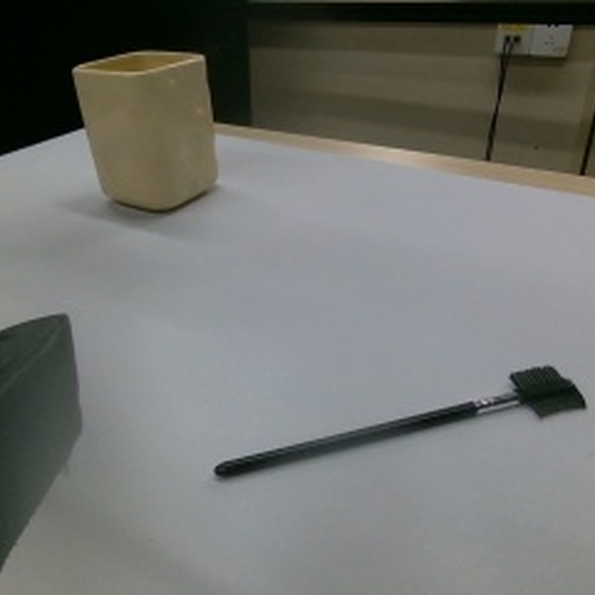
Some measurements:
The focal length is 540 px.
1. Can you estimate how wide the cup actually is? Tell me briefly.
3.9 inches wide.
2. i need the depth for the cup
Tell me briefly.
Its depth is about 15.1 inches.
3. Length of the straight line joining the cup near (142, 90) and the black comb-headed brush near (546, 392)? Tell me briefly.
I get 12.8 inches.
